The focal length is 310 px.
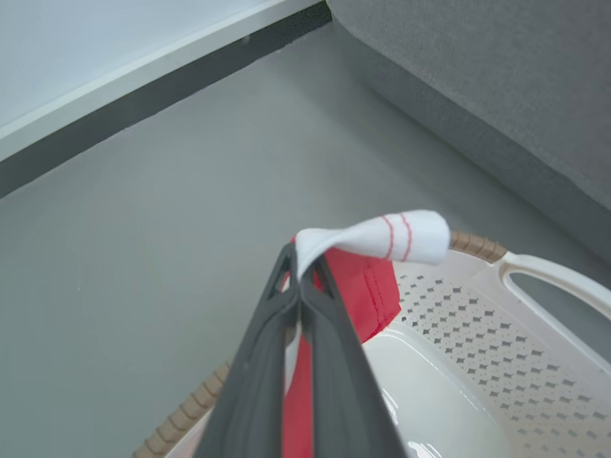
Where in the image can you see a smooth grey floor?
(111, 255)

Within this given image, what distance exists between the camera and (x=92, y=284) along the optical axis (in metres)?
0.30

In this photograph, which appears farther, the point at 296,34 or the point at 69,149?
the point at 296,34

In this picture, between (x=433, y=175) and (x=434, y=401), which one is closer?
(x=434, y=401)

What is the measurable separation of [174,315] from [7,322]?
16.1cm

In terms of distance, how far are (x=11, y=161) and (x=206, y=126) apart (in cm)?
21.8

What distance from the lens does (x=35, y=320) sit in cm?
27.7

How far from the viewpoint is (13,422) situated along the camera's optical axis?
0.24 metres

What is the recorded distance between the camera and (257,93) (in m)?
0.43

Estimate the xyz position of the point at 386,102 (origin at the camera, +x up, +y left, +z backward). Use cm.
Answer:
(17.3, -11.2, -42.7)

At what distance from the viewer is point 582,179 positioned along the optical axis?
9.85 inches

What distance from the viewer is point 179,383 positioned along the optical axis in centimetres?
26.7

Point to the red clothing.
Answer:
(363, 285)

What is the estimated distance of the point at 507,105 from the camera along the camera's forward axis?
26.2 cm

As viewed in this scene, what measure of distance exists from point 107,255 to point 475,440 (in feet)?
1.29

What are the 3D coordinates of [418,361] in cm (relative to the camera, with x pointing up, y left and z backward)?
(-12.4, -10.6, -28.0)

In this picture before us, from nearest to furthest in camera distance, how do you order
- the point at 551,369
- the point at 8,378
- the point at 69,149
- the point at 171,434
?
the point at 171,434 < the point at 551,369 < the point at 8,378 < the point at 69,149

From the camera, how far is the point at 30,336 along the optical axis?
0.885 ft

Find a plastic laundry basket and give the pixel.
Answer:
[589, 299]

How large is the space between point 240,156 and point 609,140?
0.35m
